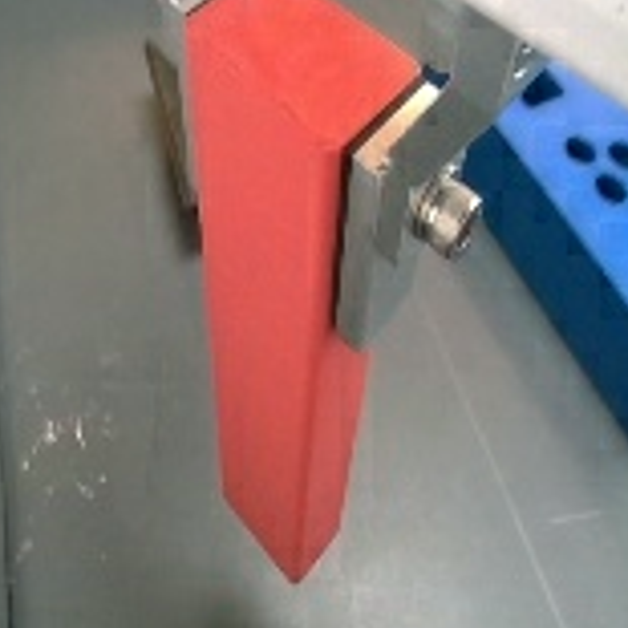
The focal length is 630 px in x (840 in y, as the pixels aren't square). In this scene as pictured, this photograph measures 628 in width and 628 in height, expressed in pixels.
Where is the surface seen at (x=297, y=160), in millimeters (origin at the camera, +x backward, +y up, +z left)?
(-113, 20, 3)

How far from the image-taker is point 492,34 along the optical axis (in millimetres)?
91

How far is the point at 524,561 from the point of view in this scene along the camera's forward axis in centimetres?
32.1

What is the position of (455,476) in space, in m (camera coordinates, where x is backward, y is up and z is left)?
(-0.339, -0.065, -0.075)

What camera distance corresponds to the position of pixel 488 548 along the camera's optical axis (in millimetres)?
322

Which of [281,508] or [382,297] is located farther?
[281,508]

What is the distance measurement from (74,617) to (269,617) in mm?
91

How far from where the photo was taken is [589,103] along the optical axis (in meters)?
0.415

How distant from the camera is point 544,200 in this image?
376mm

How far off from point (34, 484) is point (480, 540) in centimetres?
22.8

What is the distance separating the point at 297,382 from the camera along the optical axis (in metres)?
0.152

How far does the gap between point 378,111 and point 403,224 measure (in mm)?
15

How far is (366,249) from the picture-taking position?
11.7cm

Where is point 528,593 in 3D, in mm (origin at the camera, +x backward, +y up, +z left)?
(-313, -103, -105)

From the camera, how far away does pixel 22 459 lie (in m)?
0.316

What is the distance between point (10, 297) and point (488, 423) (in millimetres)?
281

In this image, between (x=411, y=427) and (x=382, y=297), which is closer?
(x=382, y=297)

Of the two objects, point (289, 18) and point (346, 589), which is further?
point (346, 589)

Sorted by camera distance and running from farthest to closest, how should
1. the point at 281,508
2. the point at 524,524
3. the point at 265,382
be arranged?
1. the point at 524,524
2. the point at 281,508
3. the point at 265,382

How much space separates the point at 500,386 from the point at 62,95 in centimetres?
33.3

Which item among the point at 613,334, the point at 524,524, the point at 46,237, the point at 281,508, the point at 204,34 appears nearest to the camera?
the point at 204,34

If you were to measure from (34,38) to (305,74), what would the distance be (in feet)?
1.430

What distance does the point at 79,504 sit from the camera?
308 millimetres
